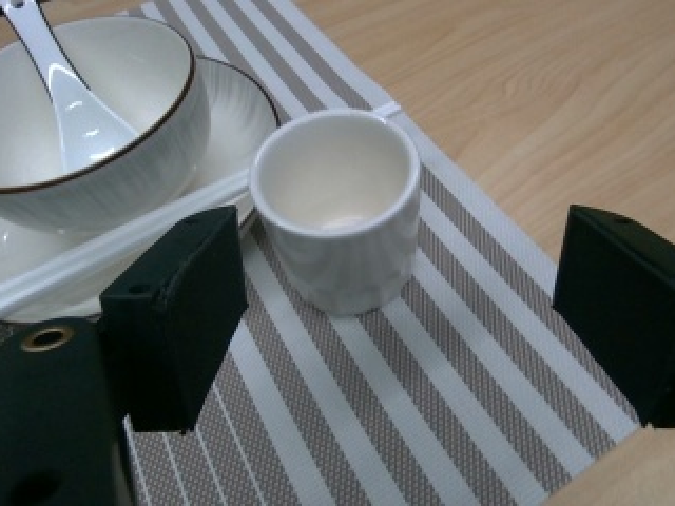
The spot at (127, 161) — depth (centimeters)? 18.3 centimetres
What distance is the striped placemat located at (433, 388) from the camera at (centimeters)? 18.9 centimetres
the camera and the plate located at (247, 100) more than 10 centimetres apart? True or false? True
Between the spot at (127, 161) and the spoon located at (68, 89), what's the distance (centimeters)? 8.7 centimetres
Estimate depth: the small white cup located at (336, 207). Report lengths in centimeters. 21.5 centimetres
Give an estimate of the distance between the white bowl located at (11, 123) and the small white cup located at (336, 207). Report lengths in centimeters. 16.4 centimetres
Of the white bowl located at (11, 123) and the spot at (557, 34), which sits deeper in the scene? The spot at (557, 34)
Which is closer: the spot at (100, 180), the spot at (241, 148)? The spot at (100, 180)
